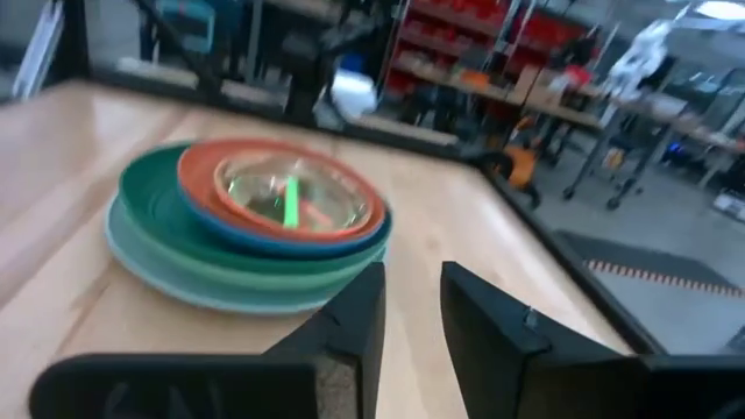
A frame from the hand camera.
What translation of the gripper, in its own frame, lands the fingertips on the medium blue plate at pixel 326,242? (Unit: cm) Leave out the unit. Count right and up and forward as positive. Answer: -4.8, -7.2, 17.7
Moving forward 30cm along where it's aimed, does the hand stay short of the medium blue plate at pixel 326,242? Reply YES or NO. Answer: NO
